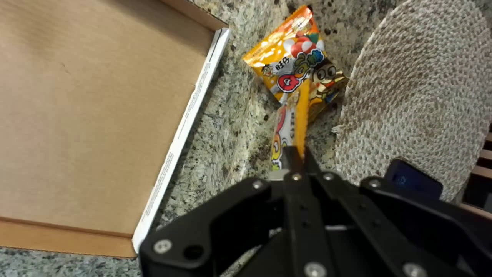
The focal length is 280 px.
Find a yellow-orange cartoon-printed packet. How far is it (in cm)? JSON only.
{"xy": [287, 60], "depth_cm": 29.9}
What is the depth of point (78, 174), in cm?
35.3
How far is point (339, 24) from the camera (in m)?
0.338
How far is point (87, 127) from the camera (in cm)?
34.7
